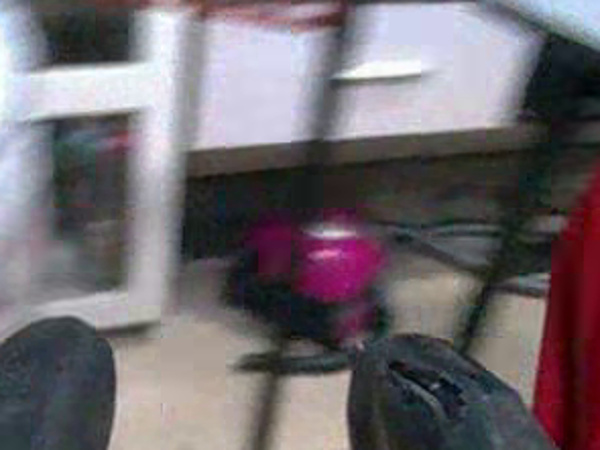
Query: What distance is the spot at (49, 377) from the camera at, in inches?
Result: Around 2.9 in.
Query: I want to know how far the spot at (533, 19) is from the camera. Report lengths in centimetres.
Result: Approximately 66.3 cm.
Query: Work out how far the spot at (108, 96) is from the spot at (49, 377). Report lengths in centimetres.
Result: My estimate is 91.2 cm.
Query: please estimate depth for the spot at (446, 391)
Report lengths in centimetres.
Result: That's 7.9 cm.
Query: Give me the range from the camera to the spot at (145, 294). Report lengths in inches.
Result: Close to 44.2 in.
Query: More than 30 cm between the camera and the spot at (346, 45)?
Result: yes
